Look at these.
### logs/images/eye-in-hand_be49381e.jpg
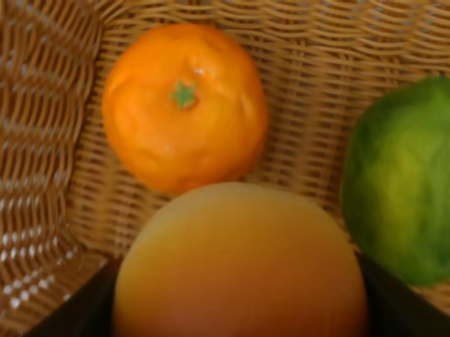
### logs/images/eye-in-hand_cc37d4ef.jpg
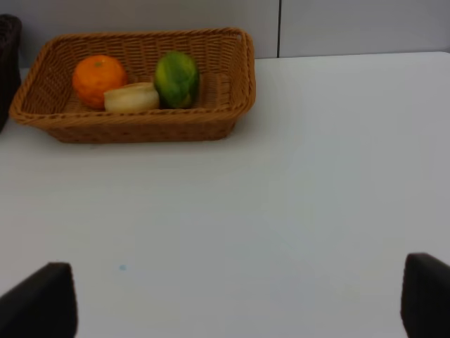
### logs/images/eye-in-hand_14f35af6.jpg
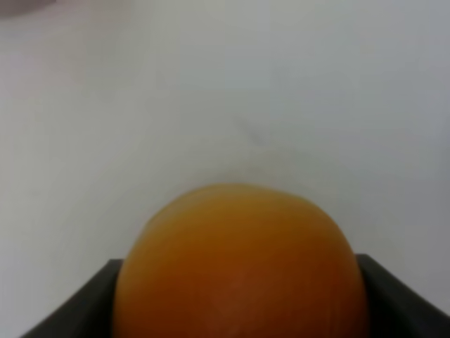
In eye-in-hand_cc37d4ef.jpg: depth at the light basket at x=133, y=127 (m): 0.53
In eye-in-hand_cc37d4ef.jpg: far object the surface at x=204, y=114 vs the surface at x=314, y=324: surface at x=204, y=114
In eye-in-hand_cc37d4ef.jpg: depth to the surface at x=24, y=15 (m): 0.64
